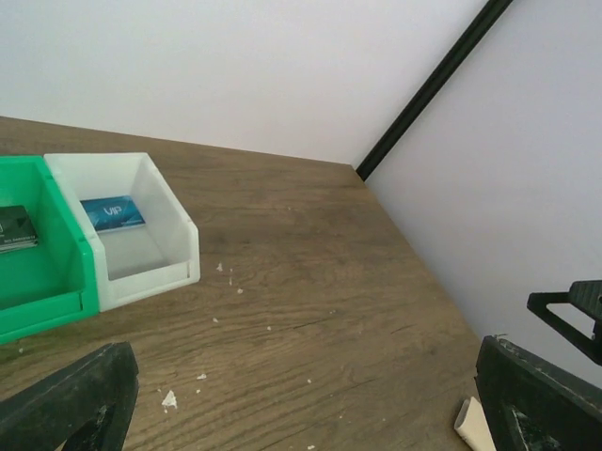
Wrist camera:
Euclidean distance to the gripper's fingertips: which is larger, that of the dark card or that of the green trays at (46,301)? Name the object.
dark card

In the picture, do the jaws of the gripper sit to the left or to the right of the white tray at (150,272)?
right

Does 20 centimeters of forward motion undershoot the white tray at (150,272), in terms of where the gripper's fingertips end up?
Yep.

